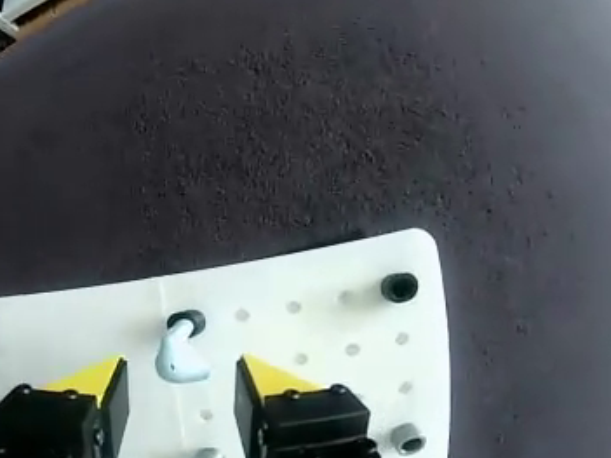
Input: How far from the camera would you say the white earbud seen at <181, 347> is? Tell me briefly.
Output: Depth: 107 mm.
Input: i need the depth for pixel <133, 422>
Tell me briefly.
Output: Depth: 131 mm.
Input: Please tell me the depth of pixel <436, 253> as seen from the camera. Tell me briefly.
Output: Approximately 142 mm.
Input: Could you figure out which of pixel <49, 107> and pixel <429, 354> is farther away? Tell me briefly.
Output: Pixel <49, 107>.
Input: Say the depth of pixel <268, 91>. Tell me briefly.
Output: 157 mm, roughly.
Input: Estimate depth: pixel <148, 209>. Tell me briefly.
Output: Maybe 150 mm.
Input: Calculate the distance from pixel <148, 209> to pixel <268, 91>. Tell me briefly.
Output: 76 mm
